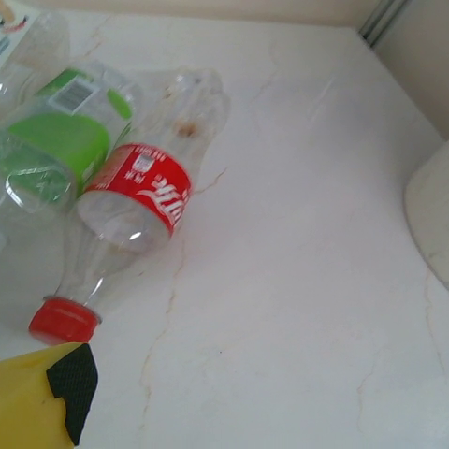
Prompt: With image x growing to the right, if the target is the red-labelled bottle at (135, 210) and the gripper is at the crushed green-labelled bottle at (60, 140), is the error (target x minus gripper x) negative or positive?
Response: positive

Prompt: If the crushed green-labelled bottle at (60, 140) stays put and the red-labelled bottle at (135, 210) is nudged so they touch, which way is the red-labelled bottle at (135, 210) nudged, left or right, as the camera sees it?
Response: left

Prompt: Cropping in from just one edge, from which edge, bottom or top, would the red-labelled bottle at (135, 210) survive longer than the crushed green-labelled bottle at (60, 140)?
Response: top

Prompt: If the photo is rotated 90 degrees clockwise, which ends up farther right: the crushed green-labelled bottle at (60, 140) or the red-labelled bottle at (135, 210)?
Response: the crushed green-labelled bottle

